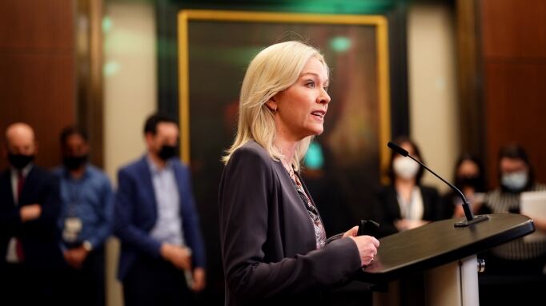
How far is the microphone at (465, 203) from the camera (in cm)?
161.7
